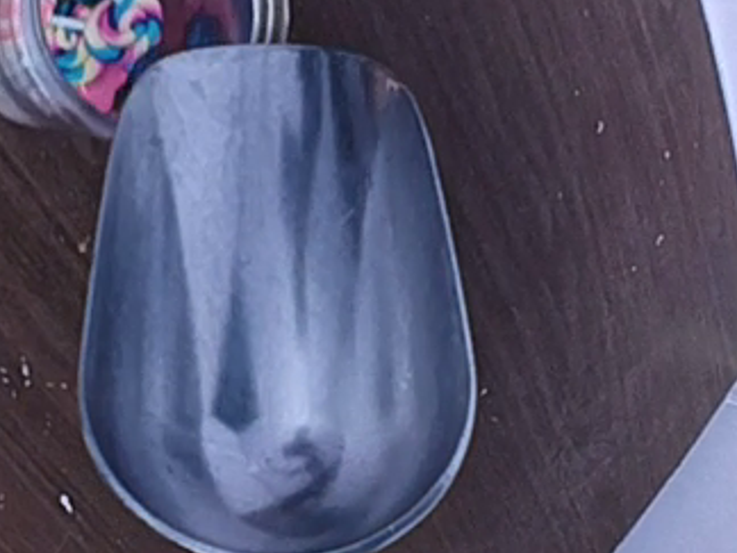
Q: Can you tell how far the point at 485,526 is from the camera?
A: 46.3 cm
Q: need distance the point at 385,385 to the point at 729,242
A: 55.9 cm
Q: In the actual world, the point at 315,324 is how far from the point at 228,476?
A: 3.0 cm
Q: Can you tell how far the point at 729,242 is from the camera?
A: 59.5 cm
